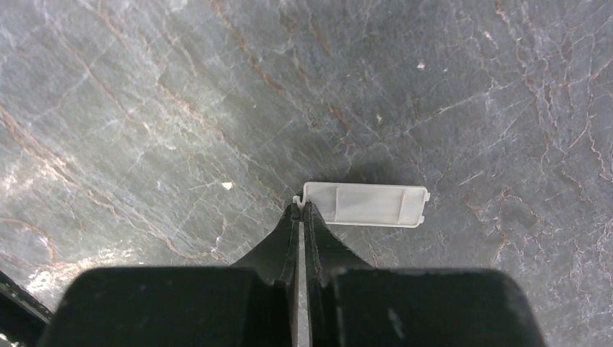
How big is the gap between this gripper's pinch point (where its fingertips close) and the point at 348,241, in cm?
3.6

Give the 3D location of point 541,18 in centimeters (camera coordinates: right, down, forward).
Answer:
(9.2, -6.0, 12.0)

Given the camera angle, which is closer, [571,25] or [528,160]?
[571,25]

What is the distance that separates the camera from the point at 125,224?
0.148m

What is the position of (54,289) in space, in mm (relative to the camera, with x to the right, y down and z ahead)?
(-133, 61, 164)

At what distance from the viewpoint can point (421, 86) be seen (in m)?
0.129

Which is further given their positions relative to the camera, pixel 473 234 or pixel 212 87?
pixel 473 234

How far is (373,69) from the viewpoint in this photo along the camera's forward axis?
12.3cm

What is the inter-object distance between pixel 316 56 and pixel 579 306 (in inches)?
10.21

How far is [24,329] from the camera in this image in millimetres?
177

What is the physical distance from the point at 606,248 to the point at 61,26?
0.300m

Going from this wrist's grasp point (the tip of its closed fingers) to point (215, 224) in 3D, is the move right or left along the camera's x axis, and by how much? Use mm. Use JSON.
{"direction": "left", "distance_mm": 43}

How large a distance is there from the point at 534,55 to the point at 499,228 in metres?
0.094

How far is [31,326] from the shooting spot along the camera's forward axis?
0.176 m

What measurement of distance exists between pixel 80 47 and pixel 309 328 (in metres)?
0.120

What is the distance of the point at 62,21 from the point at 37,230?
3.84 inches

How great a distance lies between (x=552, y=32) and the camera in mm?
123

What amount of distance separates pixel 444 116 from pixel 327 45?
61 mm

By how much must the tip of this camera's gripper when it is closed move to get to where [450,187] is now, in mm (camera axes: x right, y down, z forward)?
(75, -10, 7)

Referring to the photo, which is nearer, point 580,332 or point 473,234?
point 473,234

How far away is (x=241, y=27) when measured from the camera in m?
0.111

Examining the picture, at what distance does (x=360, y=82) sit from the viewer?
0.125m

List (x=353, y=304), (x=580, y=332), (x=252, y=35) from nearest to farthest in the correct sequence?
(x=353, y=304), (x=252, y=35), (x=580, y=332)

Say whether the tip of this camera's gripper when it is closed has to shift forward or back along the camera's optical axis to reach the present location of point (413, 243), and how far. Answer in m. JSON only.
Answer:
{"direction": "forward", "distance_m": 0.024}

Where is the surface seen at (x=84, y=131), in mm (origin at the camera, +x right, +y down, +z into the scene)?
(-88, -17, 124)

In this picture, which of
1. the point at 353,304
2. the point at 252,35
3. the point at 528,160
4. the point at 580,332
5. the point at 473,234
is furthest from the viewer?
the point at 580,332

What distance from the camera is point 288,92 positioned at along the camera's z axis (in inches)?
4.89
